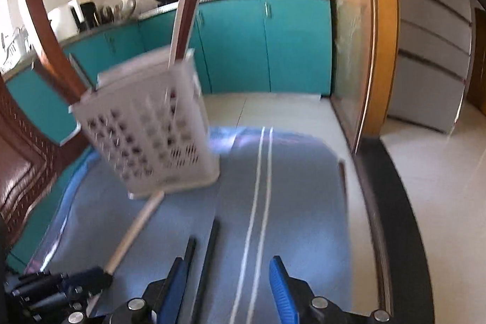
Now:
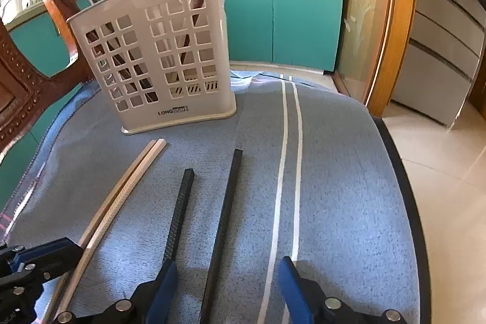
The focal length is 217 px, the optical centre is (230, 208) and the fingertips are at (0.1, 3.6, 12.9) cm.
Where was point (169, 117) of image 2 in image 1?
[165, 185]
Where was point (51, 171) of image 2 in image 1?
[72, 226]
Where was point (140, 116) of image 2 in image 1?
[141, 184]
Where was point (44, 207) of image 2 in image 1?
[70, 257]
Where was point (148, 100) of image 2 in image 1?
[146, 172]
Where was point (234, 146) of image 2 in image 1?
[214, 214]
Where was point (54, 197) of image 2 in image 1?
[77, 248]
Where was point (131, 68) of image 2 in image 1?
[128, 148]
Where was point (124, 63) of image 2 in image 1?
[122, 144]
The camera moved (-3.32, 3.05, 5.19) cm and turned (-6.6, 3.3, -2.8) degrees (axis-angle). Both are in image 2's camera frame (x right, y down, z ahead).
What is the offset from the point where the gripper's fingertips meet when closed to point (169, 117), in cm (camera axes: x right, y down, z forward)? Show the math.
Same point in image 1: (165, 185)
Lens distortion: too large to triangulate
Estimated depth ≈ 20.7 cm
Right of the camera ≈ -6.3 cm
Down from the camera ≈ -9.5 cm
Offset = (right, down, depth) − fingertips = (-6.3, -9.5, 20.7) − (0.1, 3.6, 12.9) = (-6.4, -13.1, 7.8) cm
Would the fingertips close on that exact spot? no
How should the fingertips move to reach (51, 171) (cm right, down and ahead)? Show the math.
Same point in image 1: (72, 226)
Lens distortion: too large to triangulate
Estimated depth ≈ 18.8 cm
Right of the camera ≈ -21.1 cm
Down from the camera ≈ -4.3 cm
Offset = (right, down, depth) − fingertips = (-21.1, -4.3, 18.8) − (0.1, 3.6, 12.9) = (-21.2, -7.9, 5.9) cm
Would the fingertips close on that exact spot? no
